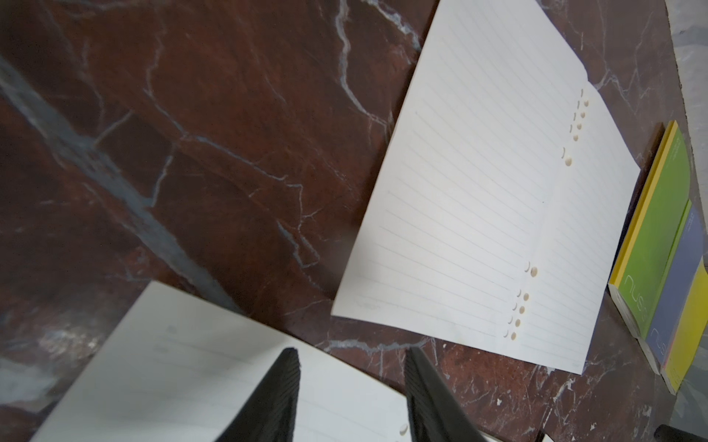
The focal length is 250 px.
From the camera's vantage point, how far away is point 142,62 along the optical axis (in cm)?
7.7

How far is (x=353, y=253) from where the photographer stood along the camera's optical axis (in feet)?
0.378

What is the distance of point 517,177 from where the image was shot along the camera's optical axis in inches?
6.60

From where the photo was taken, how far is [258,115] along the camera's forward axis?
93 millimetres

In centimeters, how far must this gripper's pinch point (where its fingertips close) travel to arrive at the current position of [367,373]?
4.2

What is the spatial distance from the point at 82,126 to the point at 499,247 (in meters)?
0.205

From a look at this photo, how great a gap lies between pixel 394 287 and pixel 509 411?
16.8 cm

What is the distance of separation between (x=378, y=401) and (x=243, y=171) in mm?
125

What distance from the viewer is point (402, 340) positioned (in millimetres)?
138

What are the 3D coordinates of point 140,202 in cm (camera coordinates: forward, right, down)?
(8.0, -6.8, -0.5)

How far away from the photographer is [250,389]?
0.099 metres

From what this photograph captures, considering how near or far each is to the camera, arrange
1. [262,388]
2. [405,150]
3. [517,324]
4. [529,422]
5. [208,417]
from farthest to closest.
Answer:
1. [529,422]
2. [517,324]
3. [405,150]
4. [208,417]
5. [262,388]

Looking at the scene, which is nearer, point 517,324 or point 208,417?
point 208,417

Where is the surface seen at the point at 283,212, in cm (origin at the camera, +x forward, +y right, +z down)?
(10.1, -2.8, -0.3)

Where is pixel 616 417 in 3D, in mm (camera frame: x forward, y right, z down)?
(327, 350, 245)

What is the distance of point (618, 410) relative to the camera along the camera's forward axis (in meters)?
0.328

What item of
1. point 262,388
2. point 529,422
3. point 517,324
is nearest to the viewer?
point 262,388

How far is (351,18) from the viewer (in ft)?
0.348

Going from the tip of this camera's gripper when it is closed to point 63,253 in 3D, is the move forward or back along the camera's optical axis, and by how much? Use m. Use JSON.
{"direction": "back", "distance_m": 0.023}

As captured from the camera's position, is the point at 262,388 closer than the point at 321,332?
Yes

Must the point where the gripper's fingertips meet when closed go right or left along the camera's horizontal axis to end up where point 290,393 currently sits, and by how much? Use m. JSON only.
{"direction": "left", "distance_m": 0.021}

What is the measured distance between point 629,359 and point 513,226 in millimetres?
344

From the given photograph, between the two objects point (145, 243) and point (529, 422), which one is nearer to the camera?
point (145, 243)

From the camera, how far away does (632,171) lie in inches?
10.07

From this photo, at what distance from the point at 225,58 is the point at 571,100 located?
23.7 centimetres

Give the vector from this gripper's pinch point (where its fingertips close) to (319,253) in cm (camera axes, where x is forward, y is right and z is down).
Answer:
(1.4, -1.5, -3.7)

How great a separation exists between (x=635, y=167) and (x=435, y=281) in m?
0.287
